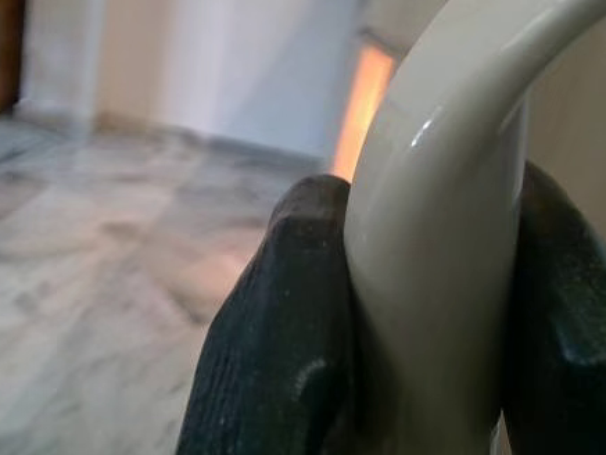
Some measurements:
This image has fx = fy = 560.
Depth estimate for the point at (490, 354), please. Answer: 68 millimeters.
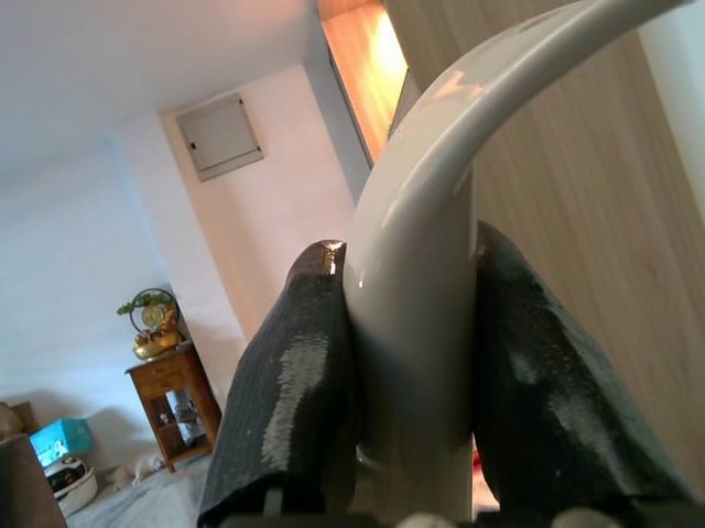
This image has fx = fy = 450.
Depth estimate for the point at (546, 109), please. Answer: 955 millimeters.
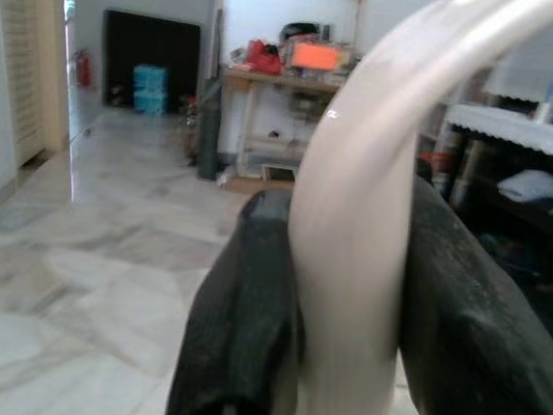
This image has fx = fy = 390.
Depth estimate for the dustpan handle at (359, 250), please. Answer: 64 millimeters.
